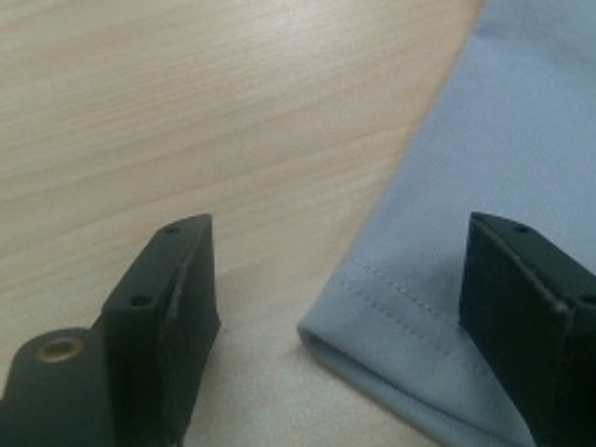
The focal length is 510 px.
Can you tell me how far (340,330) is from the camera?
0.111 m

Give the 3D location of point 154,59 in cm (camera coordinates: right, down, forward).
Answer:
(-4.3, -4.9, 15.1)

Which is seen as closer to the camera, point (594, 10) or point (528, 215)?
point (528, 215)

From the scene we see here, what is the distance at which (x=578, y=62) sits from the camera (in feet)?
0.501

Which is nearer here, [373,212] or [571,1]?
[373,212]

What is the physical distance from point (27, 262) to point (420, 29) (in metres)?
0.130

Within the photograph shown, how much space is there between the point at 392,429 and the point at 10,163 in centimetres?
11.4

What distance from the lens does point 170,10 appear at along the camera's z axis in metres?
0.162

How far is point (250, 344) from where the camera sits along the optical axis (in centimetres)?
11.0

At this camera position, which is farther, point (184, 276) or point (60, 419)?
point (184, 276)

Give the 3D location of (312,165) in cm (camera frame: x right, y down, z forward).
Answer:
(0.4, -1.5, 13.3)

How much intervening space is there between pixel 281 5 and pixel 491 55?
67mm

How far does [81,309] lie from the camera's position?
4.45 inches

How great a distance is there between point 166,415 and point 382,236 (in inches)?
2.74

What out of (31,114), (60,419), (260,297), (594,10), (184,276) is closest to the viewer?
(60,419)

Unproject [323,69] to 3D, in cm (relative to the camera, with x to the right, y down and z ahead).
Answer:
(0.8, -4.5, 15.0)

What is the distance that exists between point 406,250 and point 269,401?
46 mm

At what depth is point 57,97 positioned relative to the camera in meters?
0.143

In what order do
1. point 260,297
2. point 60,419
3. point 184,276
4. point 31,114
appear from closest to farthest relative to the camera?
point 60,419
point 184,276
point 260,297
point 31,114

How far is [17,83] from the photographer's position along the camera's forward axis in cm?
14.5

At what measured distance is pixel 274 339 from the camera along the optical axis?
0.363ft

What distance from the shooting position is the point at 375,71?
15.0 cm

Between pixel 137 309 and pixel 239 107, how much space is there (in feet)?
0.288
